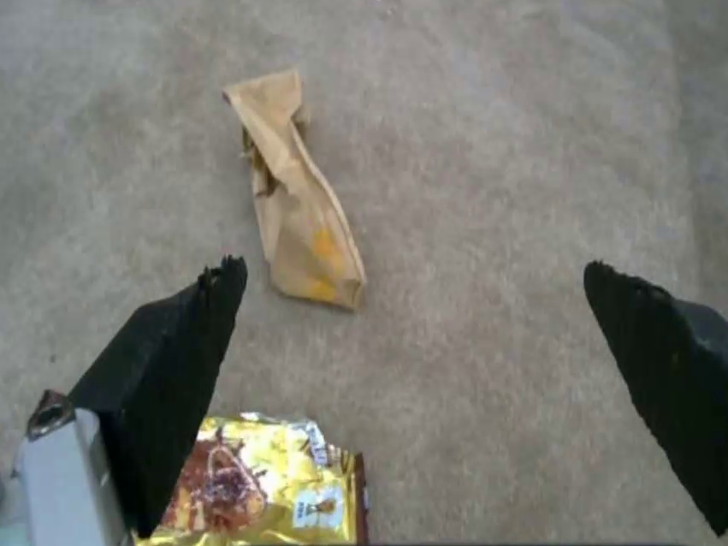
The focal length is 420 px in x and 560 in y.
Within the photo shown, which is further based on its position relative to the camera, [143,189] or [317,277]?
[143,189]

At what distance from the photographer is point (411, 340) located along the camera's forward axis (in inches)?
13.27

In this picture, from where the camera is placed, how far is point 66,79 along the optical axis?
457mm

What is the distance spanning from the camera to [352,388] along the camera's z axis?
314 millimetres

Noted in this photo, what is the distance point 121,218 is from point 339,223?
0.651 feet

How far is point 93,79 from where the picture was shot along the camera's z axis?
46.1 centimetres

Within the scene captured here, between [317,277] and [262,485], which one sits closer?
[262,485]

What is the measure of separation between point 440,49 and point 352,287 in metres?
0.34

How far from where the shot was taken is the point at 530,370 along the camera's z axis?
0.33m

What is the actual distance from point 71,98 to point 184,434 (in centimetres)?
46.6

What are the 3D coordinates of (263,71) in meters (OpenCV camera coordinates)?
(-0.116, -0.176, 0.492)

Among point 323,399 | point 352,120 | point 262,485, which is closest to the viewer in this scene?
point 262,485

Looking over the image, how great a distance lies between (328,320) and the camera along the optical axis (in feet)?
1.12

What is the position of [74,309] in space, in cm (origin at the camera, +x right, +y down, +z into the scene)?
(-22.2, 2.1, 32.9)

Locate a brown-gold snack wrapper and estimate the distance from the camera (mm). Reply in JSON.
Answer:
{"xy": [254, 487], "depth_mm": 264}

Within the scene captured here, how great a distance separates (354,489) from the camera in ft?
0.87

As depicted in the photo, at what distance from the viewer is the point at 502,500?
0.927 ft

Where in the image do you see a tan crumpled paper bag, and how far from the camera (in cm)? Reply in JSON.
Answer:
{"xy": [296, 204], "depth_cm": 30.3}

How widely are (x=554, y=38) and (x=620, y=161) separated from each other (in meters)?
0.20
